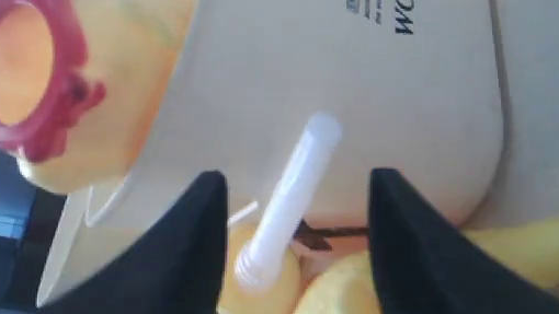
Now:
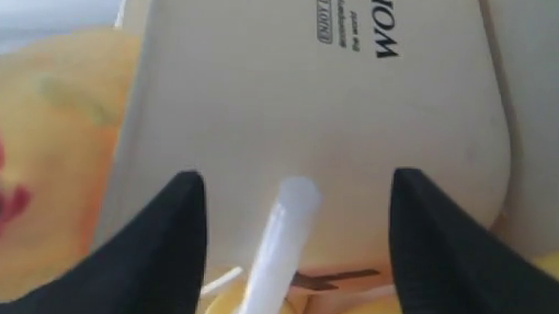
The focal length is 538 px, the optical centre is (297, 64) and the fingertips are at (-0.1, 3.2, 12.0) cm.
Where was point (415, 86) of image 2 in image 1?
[425, 63]
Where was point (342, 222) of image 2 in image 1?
[350, 172]
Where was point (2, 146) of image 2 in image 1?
[88, 46]
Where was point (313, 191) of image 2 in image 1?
[336, 126]
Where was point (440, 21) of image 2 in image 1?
[452, 11]
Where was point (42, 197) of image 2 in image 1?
[113, 98]
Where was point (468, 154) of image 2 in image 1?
[466, 131]
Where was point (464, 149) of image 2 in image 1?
[462, 124]
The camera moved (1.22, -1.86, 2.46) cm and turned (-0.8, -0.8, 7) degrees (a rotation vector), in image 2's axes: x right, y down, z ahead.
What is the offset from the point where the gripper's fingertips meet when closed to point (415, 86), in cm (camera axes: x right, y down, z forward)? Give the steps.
Same point in image 1: (425, 63)
Lens distortion: small
With the camera's turn undone = (425, 63) rotated by (0.8, 0.8, -7) degrees = (431, 39)
Parallax in y = 39 − 86 = -47 px
Pixels from centre = 39 − 64 = -25 px
Depth = (focal length × move down − pixels from centre × move ahead) ÷ parallax = (538 × (-1.86) − (-25) × 2.46) ÷ (-47) = (-1000.68 − (-61.5)) ÷ (-47) = -939.18 ÷ (-47) = 20.0 cm
Right of the camera = (x − centre x) × depth ÷ focal length = (415 − 297) × 20.0 ÷ 538 = 4.4 cm
Down from the camera = (y − centre y) × depth ÷ focal length = (86 − 64) × 20.0 ÷ 538 = 0.8 cm
From the fingertips = (right, down, depth) − fingertips = (4.4, 0.8, 20.0) − (-0.1, 3.2, 12.0) = (4.5, -2.4, 8.0) cm
Between the fingers? no
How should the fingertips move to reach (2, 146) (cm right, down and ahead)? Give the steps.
Same point in image 1: (88, 46)
Lens distortion: small
With the camera's turn undone = (88, 46) rotated by (0.8, 0.8, -7) degrees = (95, 64)
Parallax in x = 95 − 2 = 93 px
Pixels from centre = 95 − 297 = -202 px
Depth = (focal length × move right − pixels from centre × move ahead) ÷ parallax = (538 × 1.22 − (-202) × 2.46) ÷ 93 = (656.36 − (-496.92)) ÷ 93 = 1153.28 ÷ 93 = 12.4 cm
Right of the camera = (x − centre x) × depth ÷ focal length = (2 − 297) × 12.4 ÷ 538 = -6.8 cm
Down from the camera = (y − centre y) × depth ÷ focal length = (146 − 64) × 12.4 ÷ 538 = 1.9 cm
From the fingertips = (right, down, depth) − fingertips = (-6.8, 1.9, 12.4) − (-0.1, 3.2, 12.0) = (-6.7, -1.3, 0.4) cm
Between the fingers? no
